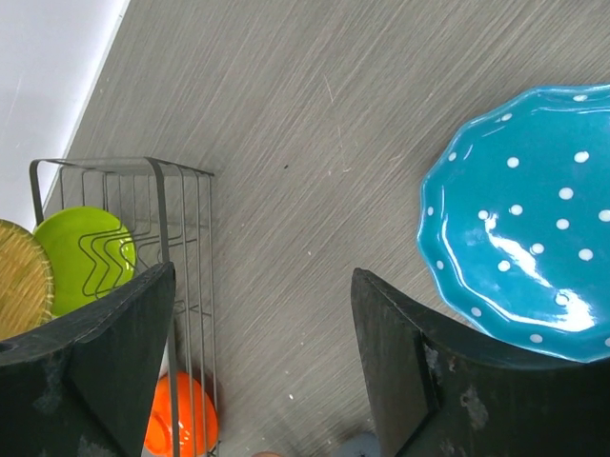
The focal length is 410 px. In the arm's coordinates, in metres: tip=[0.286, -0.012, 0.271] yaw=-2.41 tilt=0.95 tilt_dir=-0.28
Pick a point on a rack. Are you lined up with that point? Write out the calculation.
Rack: pixel (160, 208)
Spot straight below the gripper: (439, 223)
Offset right in the picture: about -0.225 m
Offset up in the picture: about 0.007 m
Picture right, in the arm's axes = (cos(yaw), sin(yaw)) = (cos(-2.41), sin(-2.41)) = (-0.744, -0.668)
Picture up, in the arm's axes = (-sin(yaw), cos(yaw)) = (0.668, -0.744)
Move = offset right * picture right + offset up * picture up = -0.225 * (-0.744, -0.668) + 0.007 * (0.668, -0.744) = (0.172, 0.145) m
Goal = tip + move = (0.286, -0.012) + (0.172, 0.145) = (0.458, 0.133) m
Distance to move = sqrt(0.172^2 + 0.145^2) = 0.225 m
Lined up (within 0.02 m)? 0.225 >= 0.02, so no
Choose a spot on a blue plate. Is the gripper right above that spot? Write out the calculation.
Blue plate: pixel (544, 232)
Spot straight below the gripper: (439, 223)
Offset right in the picture: about 0.075 m
Offset up in the picture: about -0.003 m
Picture right, in the arm's axes = (cos(yaw), sin(yaw)) = (cos(-2.41), sin(-2.41)) = (-0.744, -0.668)
Picture up, in the arm's axes = (-sin(yaw), cos(yaw)) = (0.668, -0.744)
Move = offset right * picture right + offset up * picture up = 0.075 * (-0.744, -0.668) + (-0.003) * (0.668, -0.744) = (-0.058, -0.048) m
Goal = tip + move = (0.286, -0.012) + (-0.058, -0.048) = (0.228, -0.060) m
Distance to move = sqrt((-0.058)^2 + (-0.048)^2) = 0.075 m
Lined up (within 0.02 m)? 0.075 >= 0.02, so no
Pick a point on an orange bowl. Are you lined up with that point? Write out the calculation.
Orange bowl: pixel (160, 424)
Spot straight below the gripper: (439, 223)
Offset right in the picture: about -0.287 m
Offset up in the picture: about -0.256 m
Picture right, in the arm's axes = (cos(yaw), sin(yaw)) = (cos(-2.41), sin(-2.41)) = (-0.744, -0.668)
Picture up, in the arm's axes = (-sin(yaw), cos(yaw)) = (0.668, -0.744)
Move = offset right * picture right + offset up * picture up = -0.287 * (-0.744, -0.668) + (-0.256) * (0.668, -0.744) = (0.043, 0.382) m
Goal = tip + move = (0.286, -0.012) + (0.043, 0.382) = (0.329, 0.370) m
Distance to move = sqrt(0.043^2 + 0.382^2) = 0.384 m
Lined up (within 0.02 m)? 0.384 >= 0.02, so no
